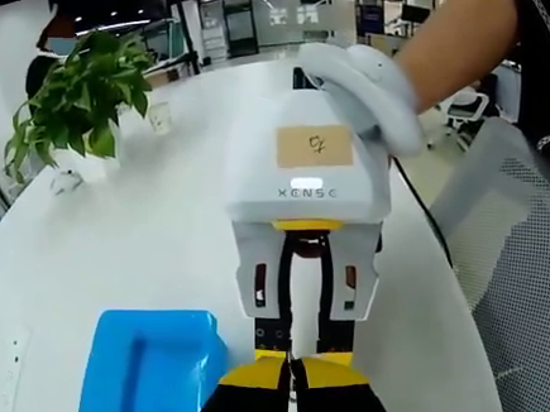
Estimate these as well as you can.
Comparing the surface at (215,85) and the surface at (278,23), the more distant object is the surface at (278,23).
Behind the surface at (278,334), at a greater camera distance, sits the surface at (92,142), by 28.1 cm.
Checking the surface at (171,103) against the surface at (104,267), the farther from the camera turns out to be the surface at (171,103).
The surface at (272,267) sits 15.4 cm from the camera.
